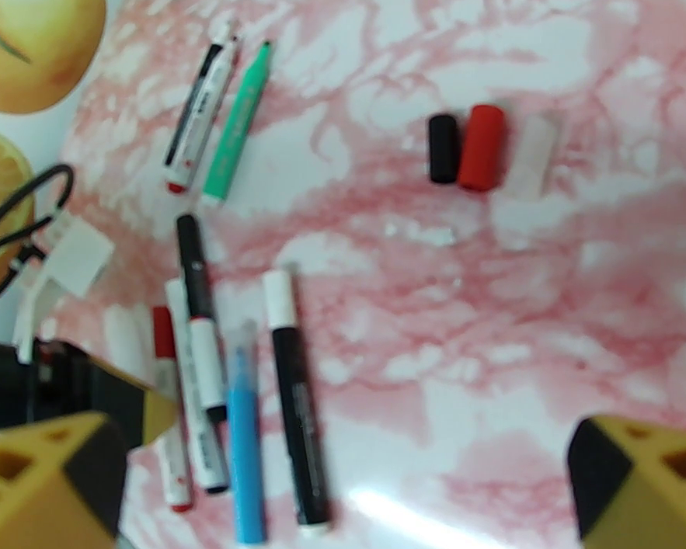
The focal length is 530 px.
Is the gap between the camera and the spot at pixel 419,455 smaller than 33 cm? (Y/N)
Y
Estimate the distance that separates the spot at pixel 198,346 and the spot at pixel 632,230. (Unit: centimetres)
24.3 cm
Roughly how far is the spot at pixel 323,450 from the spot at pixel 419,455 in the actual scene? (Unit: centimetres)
5.5 cm
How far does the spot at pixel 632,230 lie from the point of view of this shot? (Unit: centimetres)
18.0 cm
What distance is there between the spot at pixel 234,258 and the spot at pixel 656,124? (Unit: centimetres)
24.9 cm
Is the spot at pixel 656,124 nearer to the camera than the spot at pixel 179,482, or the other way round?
the spot at pixel 656,124
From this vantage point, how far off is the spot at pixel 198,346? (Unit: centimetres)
30.5 cm
